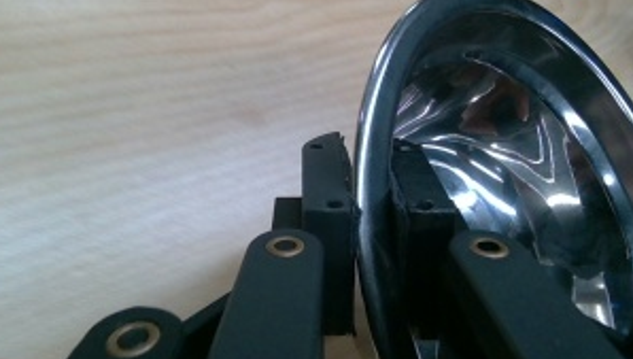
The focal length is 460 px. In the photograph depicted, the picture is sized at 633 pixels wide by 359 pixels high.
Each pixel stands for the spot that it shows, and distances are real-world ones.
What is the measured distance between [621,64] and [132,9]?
1.234 feet

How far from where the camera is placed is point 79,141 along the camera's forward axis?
0.458 feet

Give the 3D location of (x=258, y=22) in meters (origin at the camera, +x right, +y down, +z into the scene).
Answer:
(-0.025, -0.068, 0.196)

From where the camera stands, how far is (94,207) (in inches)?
5.27

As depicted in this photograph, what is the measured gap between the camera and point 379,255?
0.262ft

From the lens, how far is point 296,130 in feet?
0.59

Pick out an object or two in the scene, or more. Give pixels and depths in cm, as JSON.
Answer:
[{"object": "bowl", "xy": [551, 173], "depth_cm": 17.0}]

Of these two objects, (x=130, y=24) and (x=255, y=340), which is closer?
(x=255, y=340)

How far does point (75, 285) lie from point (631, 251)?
0.595 ft

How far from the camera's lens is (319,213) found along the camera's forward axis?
0.07 meters

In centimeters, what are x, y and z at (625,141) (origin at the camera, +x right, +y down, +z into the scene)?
(11.4, -1.4, 16.7)

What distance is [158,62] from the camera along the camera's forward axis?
6.45 inches

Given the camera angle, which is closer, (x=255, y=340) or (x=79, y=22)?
(x=255, y=340)

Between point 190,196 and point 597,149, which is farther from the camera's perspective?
point 597,149

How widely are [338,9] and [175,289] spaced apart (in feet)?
0.51

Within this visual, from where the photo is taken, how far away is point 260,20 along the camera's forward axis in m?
0.20

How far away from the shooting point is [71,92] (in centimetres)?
14.5

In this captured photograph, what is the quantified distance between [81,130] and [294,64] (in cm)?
9.0
